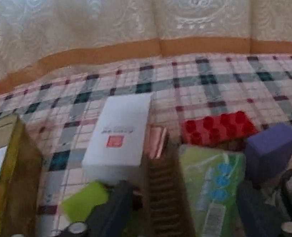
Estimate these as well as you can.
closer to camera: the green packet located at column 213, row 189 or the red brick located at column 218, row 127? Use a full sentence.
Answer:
Measured from the camera, the closer of the green packet located at column 213, row 189 and the red brick located at column 218, row 127 is the green packet.
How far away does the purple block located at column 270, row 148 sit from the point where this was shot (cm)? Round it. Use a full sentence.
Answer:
From where the picture was taken, the purple block located at column 270, row 148 is about 13 centimetres away.
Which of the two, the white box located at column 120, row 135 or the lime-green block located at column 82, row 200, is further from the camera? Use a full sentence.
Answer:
Between the white box located at column 120, row 135 and the lime-green block located at column 82, row 200, the one lying at greater depth is the white box.
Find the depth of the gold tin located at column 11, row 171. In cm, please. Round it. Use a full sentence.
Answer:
The camera is separated from the gold tin located at column 11, row 171 by 14 centimetres.
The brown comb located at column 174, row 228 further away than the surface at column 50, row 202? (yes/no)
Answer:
No
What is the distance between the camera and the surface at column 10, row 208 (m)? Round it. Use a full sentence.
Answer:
The surface at column 10, row 208 is at a depth of 0.13 metres.
